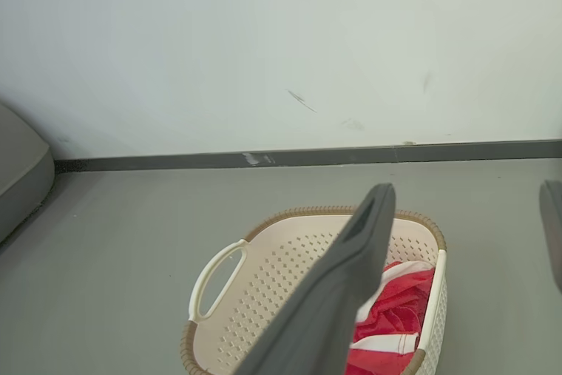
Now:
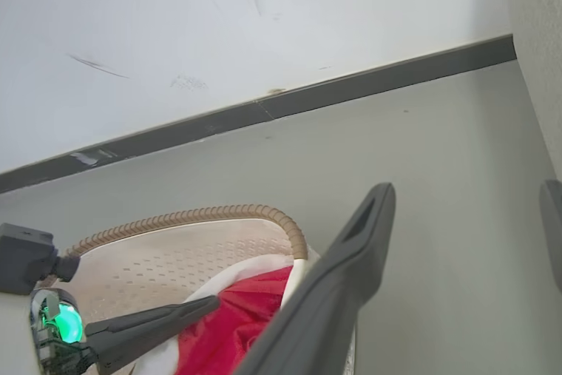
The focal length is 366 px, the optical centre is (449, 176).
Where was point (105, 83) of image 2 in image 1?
[297, 112]
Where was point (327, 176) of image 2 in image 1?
[433, 211]
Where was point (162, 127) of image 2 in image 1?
[317, 150]
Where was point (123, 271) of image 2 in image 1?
[294, 239]
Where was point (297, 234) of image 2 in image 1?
[439, 235]
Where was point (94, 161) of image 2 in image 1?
[255, 162]
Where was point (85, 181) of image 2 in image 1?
[244, 175]
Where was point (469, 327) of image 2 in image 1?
[529, 341]
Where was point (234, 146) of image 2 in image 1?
[364, 175]
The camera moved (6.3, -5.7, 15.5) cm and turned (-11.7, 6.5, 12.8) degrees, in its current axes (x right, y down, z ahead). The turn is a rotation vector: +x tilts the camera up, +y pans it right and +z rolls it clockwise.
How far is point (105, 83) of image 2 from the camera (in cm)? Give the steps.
Match in image 1: (297, 112)
Lens distortion: too large to triangulate
Depth by eye ≈ 47.2 cm
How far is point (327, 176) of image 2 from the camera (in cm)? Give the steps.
Match in image 1: (433, 211)
Lens distortion: small
With the camera's turn undone = (433, 211) rotated by (11.7, -6.5, -12.8) degrees = (391, 144)
Shift in x = 391 − 327 = 64 px
Pixels from centre = 391 − 449 = -58 px
Depth = (focal length × move right − pixels from centre × move ahead) ÷ shift = (366 × 6.3 − (-58) × 15.5) ÷ 64 = (2305.8 − (-899)) ÷ 64 = 3204.8 ÷ 64 = 50.1 cm
